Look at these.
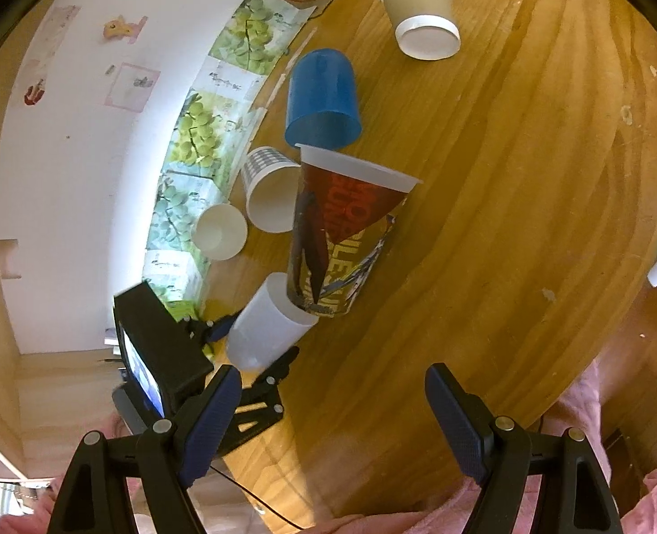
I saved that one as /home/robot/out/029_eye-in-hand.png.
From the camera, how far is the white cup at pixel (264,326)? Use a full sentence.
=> In camera coordinates, the white cup at pixel (264,326) has a depth of 214 mm.
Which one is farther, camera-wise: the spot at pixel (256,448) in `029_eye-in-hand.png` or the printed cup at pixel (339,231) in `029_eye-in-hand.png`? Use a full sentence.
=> Of the pair the spot at pixel (256,448) in `029_eye-in-hand.png` and the printed cup at pixel (339,231) in `029_eye-in-hand.png`, the one farther out is the spot at pixel (256,448) in `029_eye-in-hand.png`.
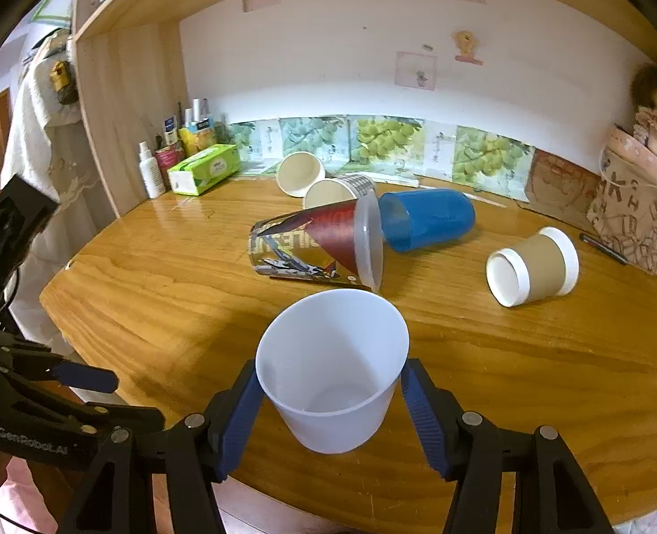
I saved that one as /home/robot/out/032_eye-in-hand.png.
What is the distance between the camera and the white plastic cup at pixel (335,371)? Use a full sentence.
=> The z-distance from the camera to the white plastic cup at pixel (335,371) is 148 mm.
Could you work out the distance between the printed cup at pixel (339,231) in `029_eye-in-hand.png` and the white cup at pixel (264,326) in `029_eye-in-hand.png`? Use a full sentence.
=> The 3D distance between the printed cup at pixel (339,231) in `029_eye-in-hand.png` and the white cup at pixel (264,326) in `029_eye-in-hand.png` comes to 102 mm.
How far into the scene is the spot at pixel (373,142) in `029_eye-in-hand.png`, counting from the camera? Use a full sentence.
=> The distance between the lens and the spot at pixel (373,142) in `029_eye-in-hand.png` is 222 mm.
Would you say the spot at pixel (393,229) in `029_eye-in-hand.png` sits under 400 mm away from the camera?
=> Yes.
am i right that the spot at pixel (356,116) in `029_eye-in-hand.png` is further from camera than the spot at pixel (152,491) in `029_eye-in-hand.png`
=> Yes.
